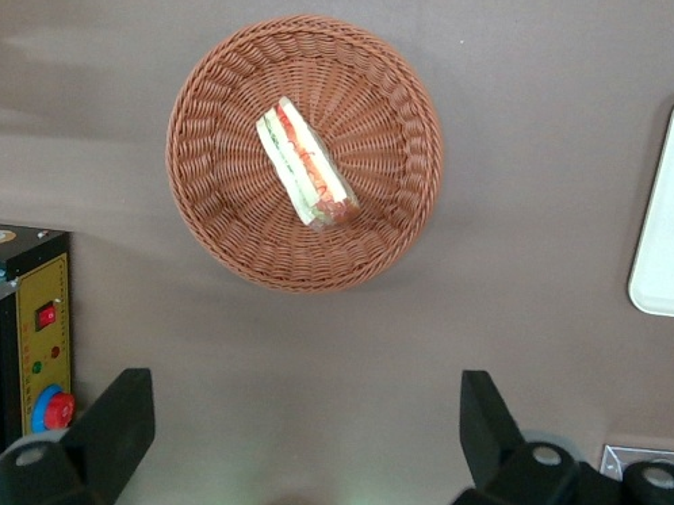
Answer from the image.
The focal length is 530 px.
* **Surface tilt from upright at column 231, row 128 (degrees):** 82
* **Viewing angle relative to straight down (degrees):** 17
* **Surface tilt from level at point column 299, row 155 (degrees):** 40
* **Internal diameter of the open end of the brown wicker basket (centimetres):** 27.5
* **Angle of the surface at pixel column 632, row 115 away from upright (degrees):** 90
